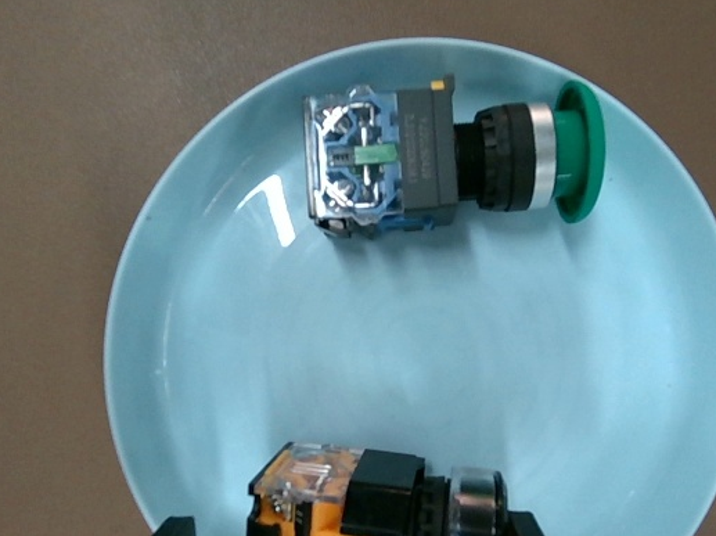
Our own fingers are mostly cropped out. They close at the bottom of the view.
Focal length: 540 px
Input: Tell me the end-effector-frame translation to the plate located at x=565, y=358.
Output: Right by 6.7 cm / up by 5.1 cm / forward by 0.9 cm
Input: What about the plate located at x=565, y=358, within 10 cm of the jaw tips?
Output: Yes
